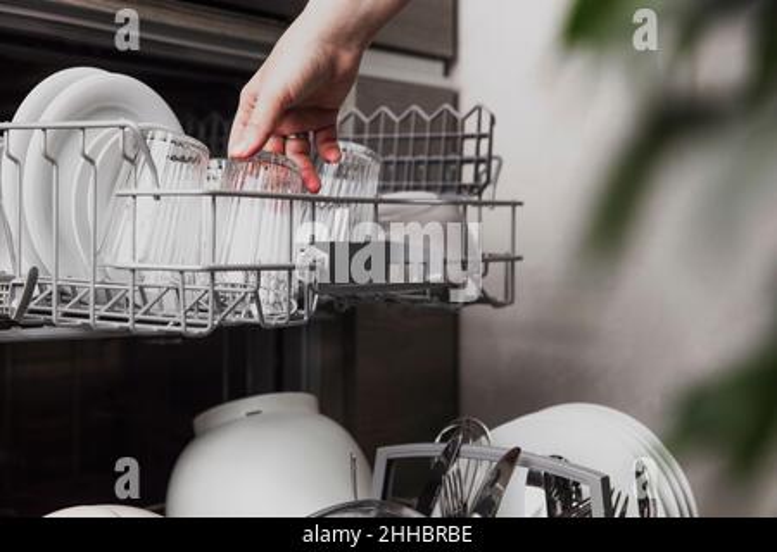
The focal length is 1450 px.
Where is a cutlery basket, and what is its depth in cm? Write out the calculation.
Location: (487, 459)
Endpoints: (375, 463), (610, 485)
Span in the image = √((610 - 375)² + (485 - 463)²) = 236 px
Real span ≈ 20.9 cm
Depth = focal length · real span / span in the image = 1450 · 20.9 / 236 = 128.4 cm
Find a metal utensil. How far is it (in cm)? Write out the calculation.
Location: (467, 464)
Endpoints: (465, 511), (467, 416)
Span in the image = √((467 - 465)² + (511 - 416)²) = 95 px
Real span ≈ 8.7 cm
Depth = focal length · real span / span in the image = 1450 · 8.7 / 95 = 132.8 cm
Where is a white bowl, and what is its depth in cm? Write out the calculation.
Location: (266, 461)
Endpoints: (173, 471), (361, 452)
Span in the image = √((361 - 173)² + (471 - 452)²) = 189 px
Real span ≈ 17.6 cm
Depth = focal length · real span / span in the image = 1450 · 17.6 / 189 = 135.0 cm
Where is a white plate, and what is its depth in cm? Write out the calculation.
Location: (68, 152)
Endpoints: (35, 247), (121, 75)
Span in the image = √((121 - 35)² + (247 - 75)²) = 192 px
Real span ≈ 16.5 cm
Depth = focal length · real span / span in the image = 1450 · 16.5 / 192 = 124.6 cm
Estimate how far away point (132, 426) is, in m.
1.515
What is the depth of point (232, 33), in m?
1.455
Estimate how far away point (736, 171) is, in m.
0.576
